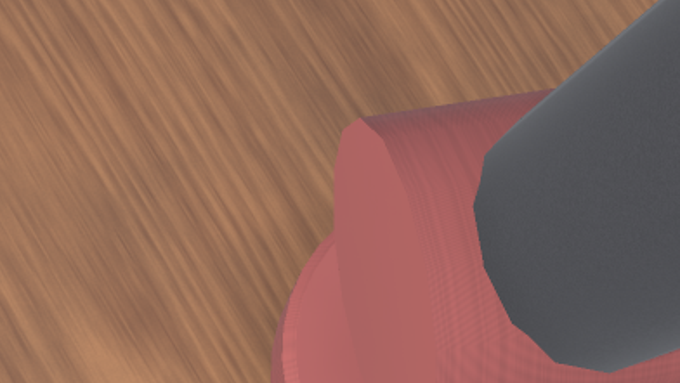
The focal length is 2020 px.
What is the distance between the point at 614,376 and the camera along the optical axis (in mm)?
563

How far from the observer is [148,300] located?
717 mm

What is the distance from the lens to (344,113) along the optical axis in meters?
0.757

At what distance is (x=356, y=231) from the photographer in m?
0.603

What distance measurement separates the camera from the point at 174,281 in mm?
721

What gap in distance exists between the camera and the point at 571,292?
49.7 centimetres

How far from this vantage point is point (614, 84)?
44.3cm
